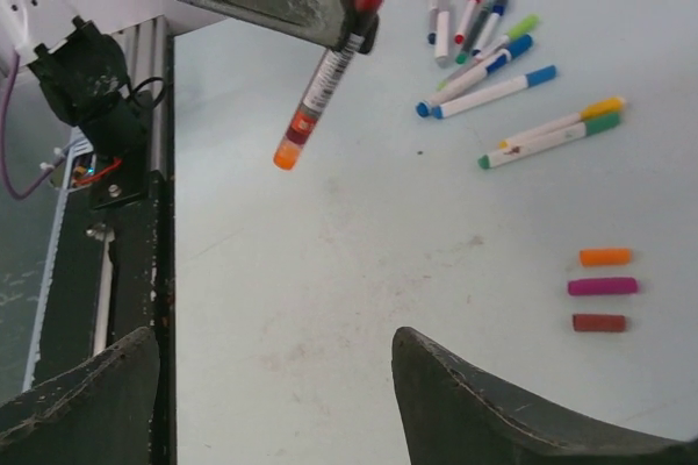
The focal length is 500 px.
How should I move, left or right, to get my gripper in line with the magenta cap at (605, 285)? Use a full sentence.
Compared with the jaws, the magenta cap at (605, 285) is off to the right.
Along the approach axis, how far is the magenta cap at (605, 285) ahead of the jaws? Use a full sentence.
The approach depth from the fingertips to the magenta cap at (605, 285) is about 13.9 cm.
